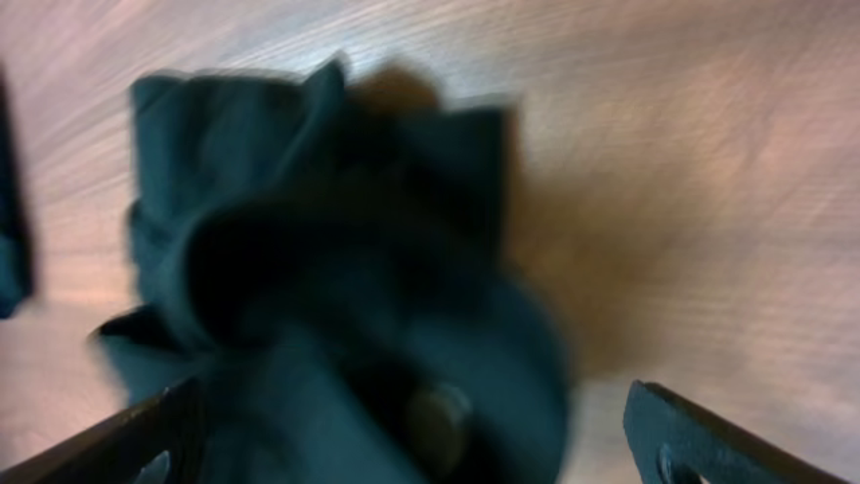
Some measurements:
Relative to the gripper, the dark green corduroy garment at (332,303) is on the left.
To be level with the dark green corduroy garment at (332,303), the gripper must still advance 4.7cm.
